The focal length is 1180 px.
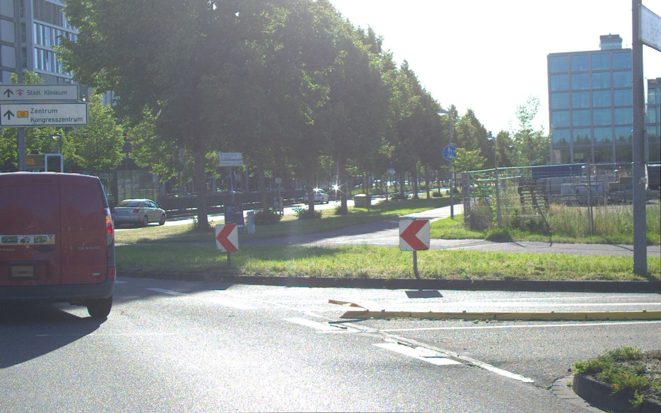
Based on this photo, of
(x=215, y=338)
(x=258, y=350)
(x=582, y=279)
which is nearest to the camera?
(x=258, y=350)

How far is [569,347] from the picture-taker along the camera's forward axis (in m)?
11.0

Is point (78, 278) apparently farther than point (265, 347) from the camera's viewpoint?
Yes

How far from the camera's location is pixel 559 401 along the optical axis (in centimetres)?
840

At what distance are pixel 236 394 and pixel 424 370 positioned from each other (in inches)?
73.2

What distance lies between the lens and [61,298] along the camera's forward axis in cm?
1317

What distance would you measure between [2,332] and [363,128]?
2004 inches

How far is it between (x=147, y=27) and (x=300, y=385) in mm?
33029

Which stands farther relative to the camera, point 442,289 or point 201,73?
point 201,73

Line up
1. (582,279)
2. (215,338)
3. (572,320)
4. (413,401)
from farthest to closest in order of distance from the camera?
(582,279), (572,320), (215,338), (413,401)

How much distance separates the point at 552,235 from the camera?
3102cm

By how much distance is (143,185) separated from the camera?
71.2 m

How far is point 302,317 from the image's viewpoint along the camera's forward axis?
1456 centimetres

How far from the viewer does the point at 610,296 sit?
16.6 m

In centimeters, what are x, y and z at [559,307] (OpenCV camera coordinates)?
(296, 134, 1510)

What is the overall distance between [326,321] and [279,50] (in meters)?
30.4

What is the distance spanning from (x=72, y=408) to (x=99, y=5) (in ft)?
127

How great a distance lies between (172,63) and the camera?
40.9 m

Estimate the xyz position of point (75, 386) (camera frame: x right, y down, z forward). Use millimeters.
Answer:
(-2003, 1445, 9331)

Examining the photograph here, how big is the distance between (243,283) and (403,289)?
3.20 m

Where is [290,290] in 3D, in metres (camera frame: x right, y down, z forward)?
(-0.61, 1.40, 18.83)

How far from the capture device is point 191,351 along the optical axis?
11.4 meters

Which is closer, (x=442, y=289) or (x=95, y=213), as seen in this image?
(x=95, y=213)
